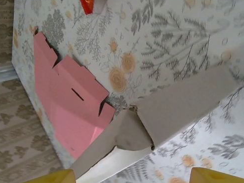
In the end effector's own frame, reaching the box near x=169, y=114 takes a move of 2.2 centimetres to the right, 1.6 centimetres up and 3.4 centimetres forward.
